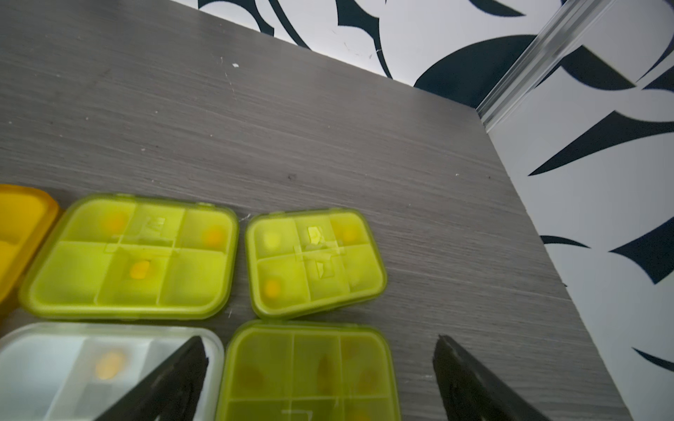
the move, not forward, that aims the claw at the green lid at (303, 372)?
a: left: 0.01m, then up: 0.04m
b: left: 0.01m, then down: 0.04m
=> b
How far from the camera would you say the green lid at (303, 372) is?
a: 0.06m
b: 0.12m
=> b
